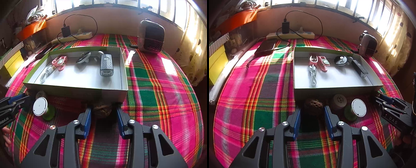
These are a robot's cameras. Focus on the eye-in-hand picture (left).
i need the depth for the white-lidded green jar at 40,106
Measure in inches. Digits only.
3.7
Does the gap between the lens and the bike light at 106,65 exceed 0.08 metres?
yes
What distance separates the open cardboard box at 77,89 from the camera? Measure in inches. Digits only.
4.5
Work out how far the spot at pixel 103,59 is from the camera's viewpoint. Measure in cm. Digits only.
17.8
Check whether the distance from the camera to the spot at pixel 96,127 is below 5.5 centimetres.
no
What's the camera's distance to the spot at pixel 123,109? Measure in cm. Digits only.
12.3
